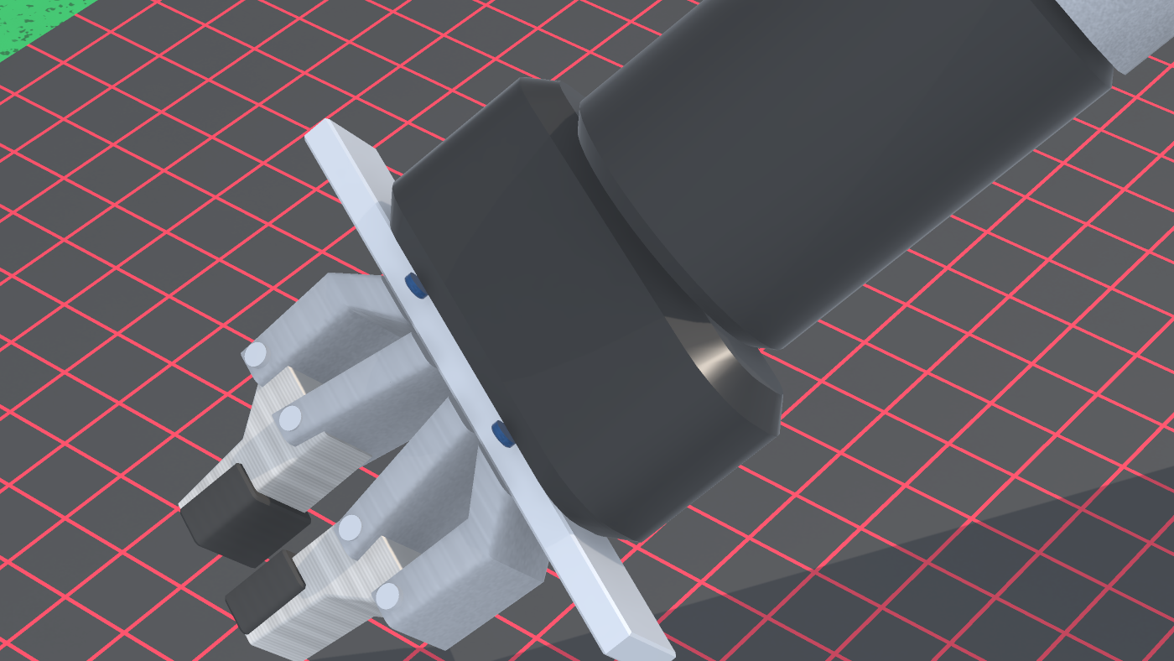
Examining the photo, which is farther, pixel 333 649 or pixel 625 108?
pixel 333 649

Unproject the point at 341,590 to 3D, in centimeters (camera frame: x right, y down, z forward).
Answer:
(-4.2, 4.4, 57.2)

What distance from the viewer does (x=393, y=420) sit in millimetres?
588

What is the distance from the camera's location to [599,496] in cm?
55.0

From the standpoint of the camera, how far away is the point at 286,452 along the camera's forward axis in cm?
58.6

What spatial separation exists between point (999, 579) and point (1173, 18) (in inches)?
8.62

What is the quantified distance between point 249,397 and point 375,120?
0.362 ft

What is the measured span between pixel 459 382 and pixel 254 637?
5.7 cm

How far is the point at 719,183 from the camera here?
1.777 ft

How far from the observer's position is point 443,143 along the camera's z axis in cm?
58.5

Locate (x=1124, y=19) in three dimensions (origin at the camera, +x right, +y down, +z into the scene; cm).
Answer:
(8.6, -5.0, 53.6)

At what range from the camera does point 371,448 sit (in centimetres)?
59.4

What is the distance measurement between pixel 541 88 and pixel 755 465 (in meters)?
0.20

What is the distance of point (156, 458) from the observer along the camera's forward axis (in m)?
0.77

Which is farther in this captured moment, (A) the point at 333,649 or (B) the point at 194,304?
(B) the point at 194,304

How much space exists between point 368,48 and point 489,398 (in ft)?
1.09

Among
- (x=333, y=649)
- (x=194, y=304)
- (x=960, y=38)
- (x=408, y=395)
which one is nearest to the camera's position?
(x=960, y=38)

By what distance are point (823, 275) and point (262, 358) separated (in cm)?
10.4

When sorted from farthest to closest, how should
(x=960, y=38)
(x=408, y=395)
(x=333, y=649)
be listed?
(x=333, y=649) > (x=408, y=395) > (x=960, y=38)

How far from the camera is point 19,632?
2.370ft

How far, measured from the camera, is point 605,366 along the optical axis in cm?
55.1

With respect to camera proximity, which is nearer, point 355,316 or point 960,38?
point 960,38

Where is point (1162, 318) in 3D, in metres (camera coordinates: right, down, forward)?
(0.137, -0.003, 0.802)
